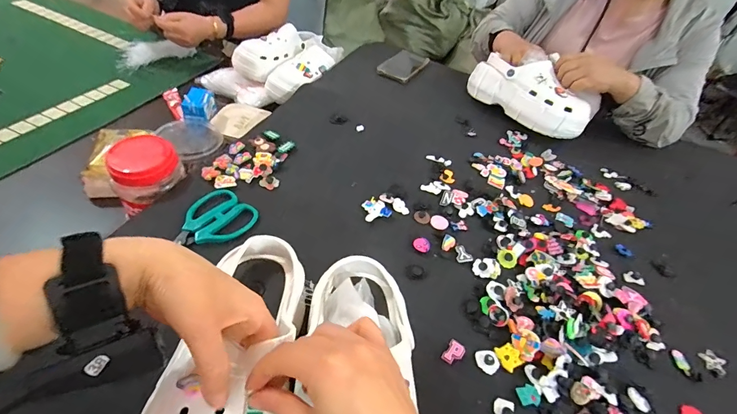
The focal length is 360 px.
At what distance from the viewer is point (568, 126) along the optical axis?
703 millimetres

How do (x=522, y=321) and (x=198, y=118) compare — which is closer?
(x=522, y=321)

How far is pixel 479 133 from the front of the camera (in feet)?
2.406

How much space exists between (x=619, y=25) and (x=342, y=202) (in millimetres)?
780

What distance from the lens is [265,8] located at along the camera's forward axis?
102.0cm

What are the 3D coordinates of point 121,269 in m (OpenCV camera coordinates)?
(-0.160, 0.041, 0.235)

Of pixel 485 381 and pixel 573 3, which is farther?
pixel 573 3

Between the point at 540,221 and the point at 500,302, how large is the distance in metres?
0.183

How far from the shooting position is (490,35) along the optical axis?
89.5cm

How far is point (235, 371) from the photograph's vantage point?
28.3 cm

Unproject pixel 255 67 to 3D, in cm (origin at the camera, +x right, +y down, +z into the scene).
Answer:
(-26.8, -32.9, 86.0)

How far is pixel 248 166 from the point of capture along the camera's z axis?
22.08 inches

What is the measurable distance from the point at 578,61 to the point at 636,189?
0.868ft

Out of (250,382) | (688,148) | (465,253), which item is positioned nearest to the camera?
(250,382)

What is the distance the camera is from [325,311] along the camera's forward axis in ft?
1.135

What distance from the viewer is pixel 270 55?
874mm

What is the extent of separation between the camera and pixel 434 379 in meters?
0.388

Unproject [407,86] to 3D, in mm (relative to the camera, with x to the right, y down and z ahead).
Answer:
(88, -273, 824)

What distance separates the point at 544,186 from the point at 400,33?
5.886ft

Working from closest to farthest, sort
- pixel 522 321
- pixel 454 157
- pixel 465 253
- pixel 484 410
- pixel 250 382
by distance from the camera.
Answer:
pixel 250 382 → pixel 484 410 → pixel 522 321 → pixel 465 253 → pixel 454 157

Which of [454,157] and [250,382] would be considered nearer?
[250,382]

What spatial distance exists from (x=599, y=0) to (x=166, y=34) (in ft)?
3.327

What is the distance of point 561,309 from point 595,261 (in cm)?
13.6
